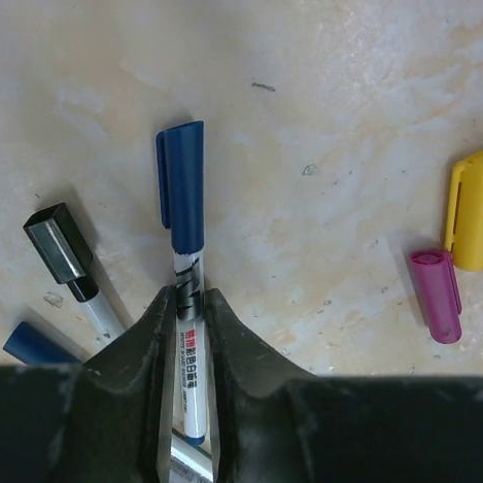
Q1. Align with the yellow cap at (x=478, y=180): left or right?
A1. right

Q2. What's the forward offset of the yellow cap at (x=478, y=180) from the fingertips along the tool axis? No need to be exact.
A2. 16mm

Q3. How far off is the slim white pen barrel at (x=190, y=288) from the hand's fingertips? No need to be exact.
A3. 8mm

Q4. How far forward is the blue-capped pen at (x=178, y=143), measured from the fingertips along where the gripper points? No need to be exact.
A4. 17mm

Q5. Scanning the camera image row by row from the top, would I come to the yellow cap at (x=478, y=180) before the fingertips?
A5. yes

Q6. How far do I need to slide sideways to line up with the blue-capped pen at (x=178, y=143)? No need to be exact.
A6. left: 4mm

